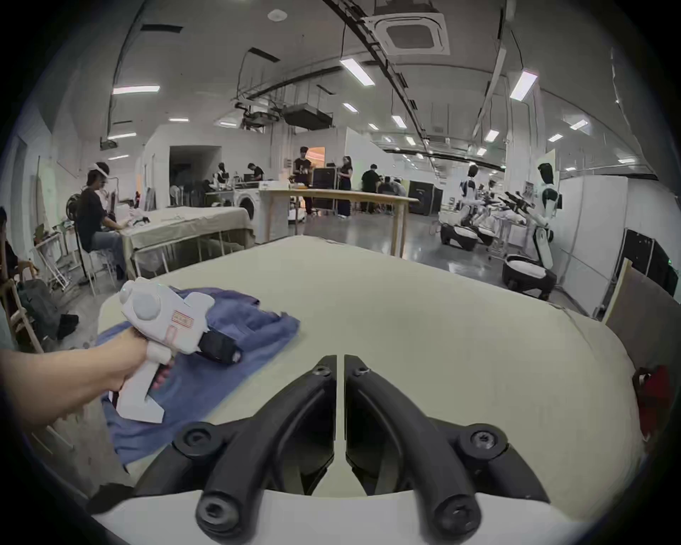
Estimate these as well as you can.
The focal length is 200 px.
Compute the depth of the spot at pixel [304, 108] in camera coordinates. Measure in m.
4.65 m
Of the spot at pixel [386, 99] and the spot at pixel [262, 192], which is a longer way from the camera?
the spot at pixel [386, 99]
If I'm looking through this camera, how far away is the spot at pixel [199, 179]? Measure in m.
5.46 m
